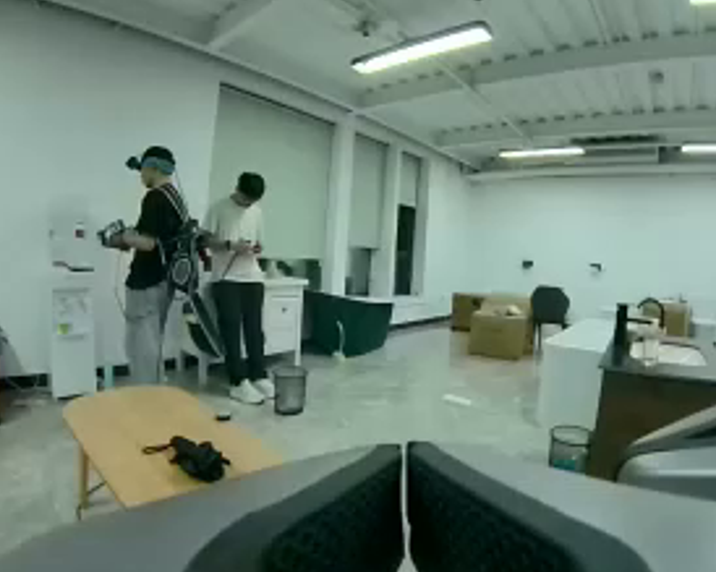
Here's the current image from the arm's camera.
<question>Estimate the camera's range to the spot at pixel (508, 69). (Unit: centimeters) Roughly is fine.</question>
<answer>Roughly 302 centimeters from the viewpoint.</answer>
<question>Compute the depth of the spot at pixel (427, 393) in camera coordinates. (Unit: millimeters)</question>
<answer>I'd estimate 3008 millimeters.</answer>
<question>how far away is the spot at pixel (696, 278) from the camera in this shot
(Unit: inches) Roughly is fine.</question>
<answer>Close to 166 inches.</answer>
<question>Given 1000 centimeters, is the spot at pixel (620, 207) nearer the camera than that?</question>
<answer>yes</answer>
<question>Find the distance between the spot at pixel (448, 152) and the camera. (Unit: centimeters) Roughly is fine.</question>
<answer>About 548 centimeters from the camera.</answer>
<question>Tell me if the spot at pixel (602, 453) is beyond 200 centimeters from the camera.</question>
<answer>no</answer>
